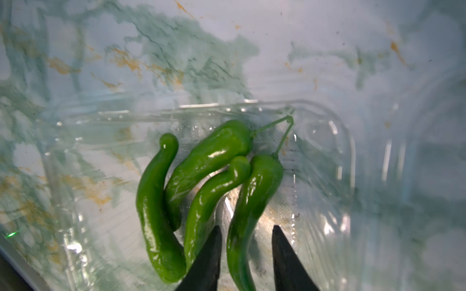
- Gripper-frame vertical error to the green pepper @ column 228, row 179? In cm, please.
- 2.8 cm up.
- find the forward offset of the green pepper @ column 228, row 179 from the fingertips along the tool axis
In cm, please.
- Around 1.3 cm.
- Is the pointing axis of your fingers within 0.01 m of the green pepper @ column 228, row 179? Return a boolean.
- False
